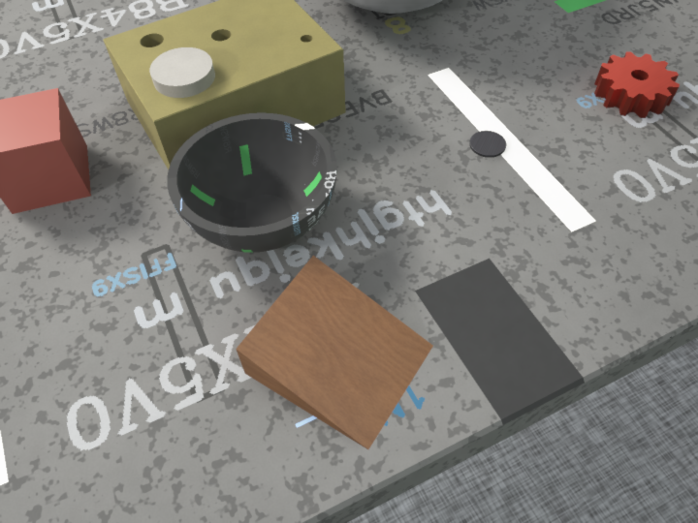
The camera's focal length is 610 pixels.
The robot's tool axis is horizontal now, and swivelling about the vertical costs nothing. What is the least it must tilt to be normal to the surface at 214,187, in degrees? about 38°
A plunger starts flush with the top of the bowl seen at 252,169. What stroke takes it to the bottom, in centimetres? about 4 centimetres
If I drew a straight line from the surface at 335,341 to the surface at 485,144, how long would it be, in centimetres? about 16 centimetres
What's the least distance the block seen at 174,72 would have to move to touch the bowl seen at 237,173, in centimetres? about 1 centimetre
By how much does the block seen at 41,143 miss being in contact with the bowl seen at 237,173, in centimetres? about 6 centimetres
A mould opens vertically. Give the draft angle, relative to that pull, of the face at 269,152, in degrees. about 30°
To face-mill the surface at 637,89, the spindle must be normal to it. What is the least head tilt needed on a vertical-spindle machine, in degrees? about 2°
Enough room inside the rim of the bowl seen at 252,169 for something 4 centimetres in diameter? yes
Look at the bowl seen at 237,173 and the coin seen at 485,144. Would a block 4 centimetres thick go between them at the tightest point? yes
